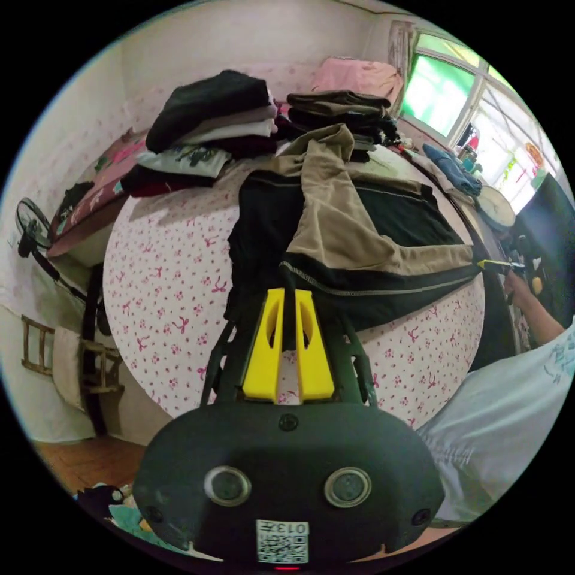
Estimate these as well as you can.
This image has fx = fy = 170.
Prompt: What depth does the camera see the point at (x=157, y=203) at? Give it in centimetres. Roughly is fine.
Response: 35 cm

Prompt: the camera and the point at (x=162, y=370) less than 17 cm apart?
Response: no

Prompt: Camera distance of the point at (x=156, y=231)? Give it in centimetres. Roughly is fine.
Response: 32 cm

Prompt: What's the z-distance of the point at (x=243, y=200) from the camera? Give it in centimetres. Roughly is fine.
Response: 32 cm

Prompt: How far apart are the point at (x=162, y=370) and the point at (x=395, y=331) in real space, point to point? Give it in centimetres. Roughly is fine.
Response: 42 cm

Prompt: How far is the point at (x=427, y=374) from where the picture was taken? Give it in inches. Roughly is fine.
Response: 10 in

